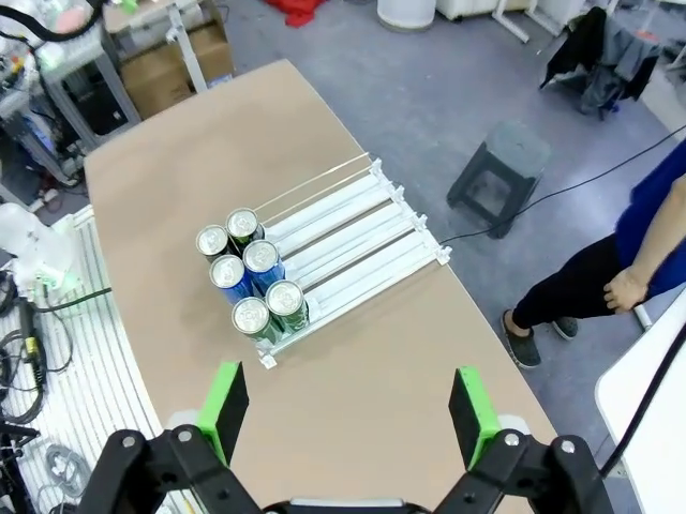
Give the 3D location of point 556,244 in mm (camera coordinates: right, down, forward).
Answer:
(1030, -107, 1587)

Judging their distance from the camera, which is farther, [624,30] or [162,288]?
[624,30]

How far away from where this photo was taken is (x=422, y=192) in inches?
70.49

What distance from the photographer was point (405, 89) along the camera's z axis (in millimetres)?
2070

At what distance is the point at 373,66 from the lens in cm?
218.8

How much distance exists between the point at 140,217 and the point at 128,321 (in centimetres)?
24.8

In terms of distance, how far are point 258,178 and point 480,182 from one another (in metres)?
1.250

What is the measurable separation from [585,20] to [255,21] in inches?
92.95

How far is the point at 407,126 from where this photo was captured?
1958 mm

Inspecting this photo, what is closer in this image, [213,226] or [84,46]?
[213,226]

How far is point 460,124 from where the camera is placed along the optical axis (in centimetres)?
191.7

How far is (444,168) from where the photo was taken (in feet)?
5.987

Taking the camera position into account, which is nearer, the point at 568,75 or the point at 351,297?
the point at 351,297

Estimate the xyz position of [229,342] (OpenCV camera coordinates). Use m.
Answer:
(-0.187, 0.136, 0.691)

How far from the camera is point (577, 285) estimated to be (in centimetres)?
91.4

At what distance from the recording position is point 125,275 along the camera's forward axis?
77.3 centimetres

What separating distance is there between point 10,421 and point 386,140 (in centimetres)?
197.3

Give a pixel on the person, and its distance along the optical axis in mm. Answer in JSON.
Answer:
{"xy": [584, 283], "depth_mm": 880}
